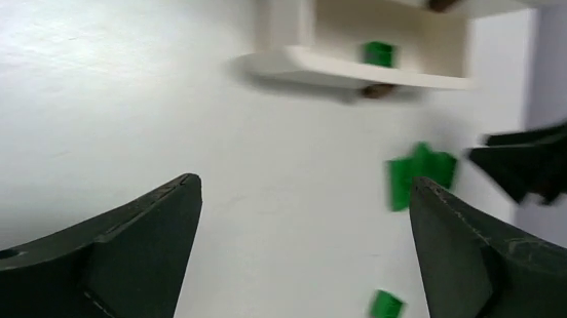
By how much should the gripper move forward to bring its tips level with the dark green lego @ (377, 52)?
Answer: Moving straight along its axis, the tool tip reaches the level of the dark green lego @ (377, 52) after 27 cm.
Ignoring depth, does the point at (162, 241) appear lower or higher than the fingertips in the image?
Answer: In the image, the point at (162, 241) appears lower than the fingertips.
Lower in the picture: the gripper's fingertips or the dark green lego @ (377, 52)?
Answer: In the picture, the gripper's fingertips appear lower than the dark green lego @ (377, 52).
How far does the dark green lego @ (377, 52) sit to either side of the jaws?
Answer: The off-center distance of the dark green lego @ (377, 52) from the gripper centerline is 7 cm to the right.
